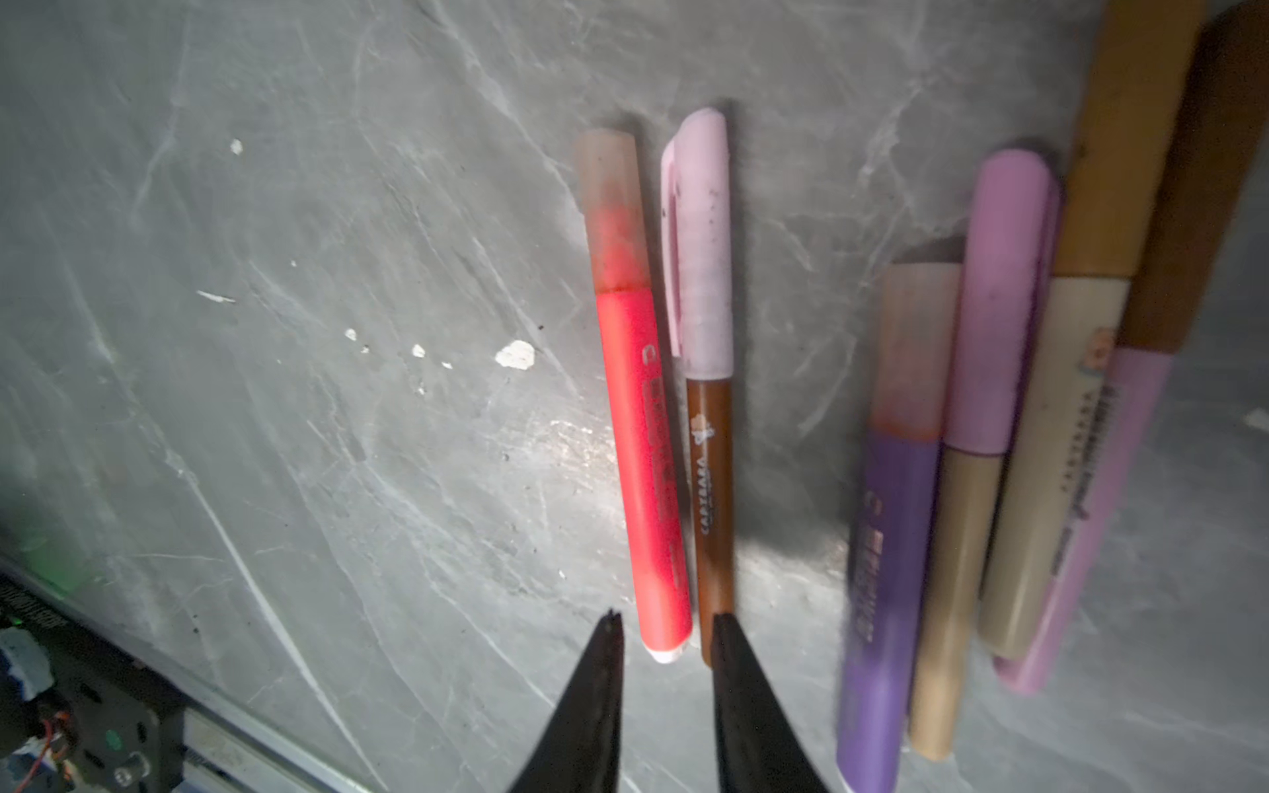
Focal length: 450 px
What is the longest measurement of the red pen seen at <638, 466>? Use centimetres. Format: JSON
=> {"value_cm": 13.5}
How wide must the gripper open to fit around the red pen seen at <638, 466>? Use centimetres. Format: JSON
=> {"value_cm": 1.5}
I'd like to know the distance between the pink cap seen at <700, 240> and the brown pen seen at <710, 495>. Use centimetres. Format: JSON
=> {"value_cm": 6.0}
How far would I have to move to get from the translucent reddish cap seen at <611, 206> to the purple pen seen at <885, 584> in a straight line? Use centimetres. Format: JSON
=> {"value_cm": 10.8}
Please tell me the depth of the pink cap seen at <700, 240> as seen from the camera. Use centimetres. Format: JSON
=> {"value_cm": 10.5}
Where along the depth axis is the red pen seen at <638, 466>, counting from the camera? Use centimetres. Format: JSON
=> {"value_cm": 11.7}
